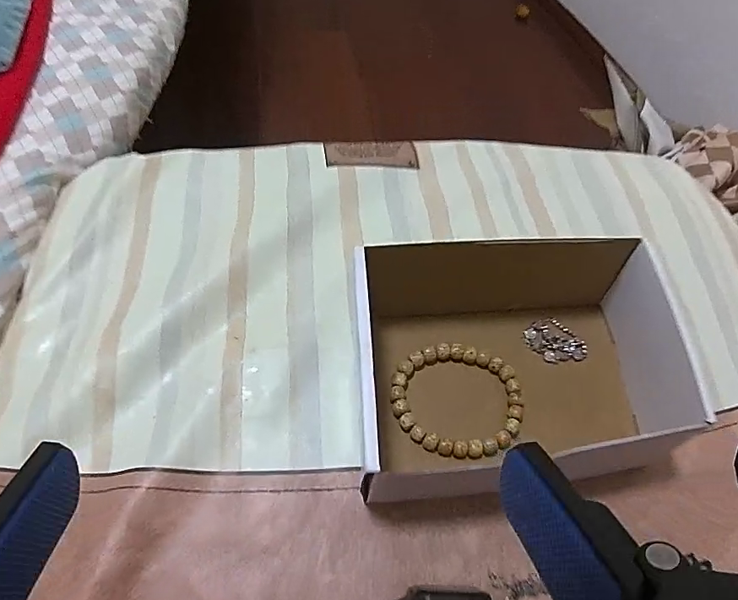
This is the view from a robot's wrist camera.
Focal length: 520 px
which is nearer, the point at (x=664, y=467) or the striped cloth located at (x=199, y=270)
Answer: point at (x=664, y=467)
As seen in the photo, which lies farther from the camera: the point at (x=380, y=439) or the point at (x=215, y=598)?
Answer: point at (x=380, y=439)
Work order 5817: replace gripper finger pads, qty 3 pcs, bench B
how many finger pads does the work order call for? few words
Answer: 3 pcs
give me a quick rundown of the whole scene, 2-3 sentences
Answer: An open box with a beaded loop and a small silvery piece of jewelry inside sits on a surface with a striped cover. Blue and black gripper fingers show at the bottom edge. Behind it there's a dark floor, with patterned bedding at the upper left and a pale wall at the upper right.
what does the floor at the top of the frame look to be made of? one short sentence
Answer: It looks like dark reddish-brown wood.
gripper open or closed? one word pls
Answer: Open
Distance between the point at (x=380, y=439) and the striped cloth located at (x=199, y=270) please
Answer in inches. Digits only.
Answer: 6.6
